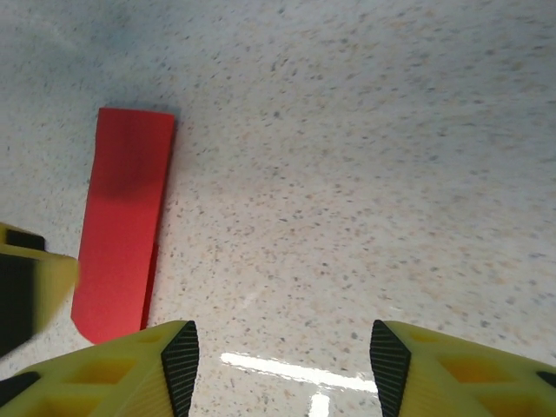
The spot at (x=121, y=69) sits 28.4 cm from the camera.
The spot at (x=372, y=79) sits 19.4 cm from the camera.
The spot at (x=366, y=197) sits 19.5 cm from the camera.
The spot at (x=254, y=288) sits 22.6 cm from the camera.
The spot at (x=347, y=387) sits 19.8 cm from the camera.
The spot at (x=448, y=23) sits 17.7 cm from the camera.
